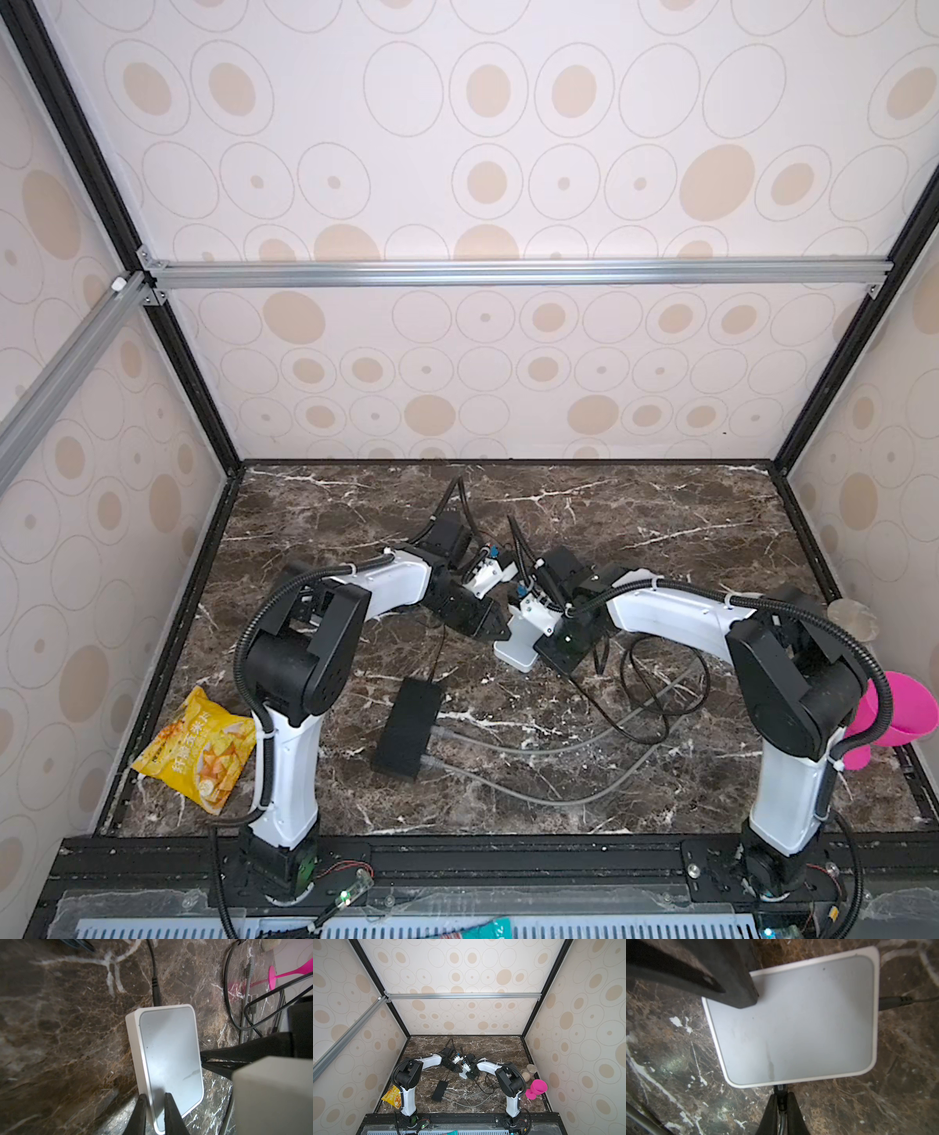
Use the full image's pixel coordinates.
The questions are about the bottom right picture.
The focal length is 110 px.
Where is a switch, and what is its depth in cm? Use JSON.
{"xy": [795, 1020], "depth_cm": 7.0}
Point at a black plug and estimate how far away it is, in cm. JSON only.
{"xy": [780, 1097], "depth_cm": 9.1}
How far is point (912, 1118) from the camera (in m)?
0.103
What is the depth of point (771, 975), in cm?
6.5
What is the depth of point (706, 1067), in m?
0.104
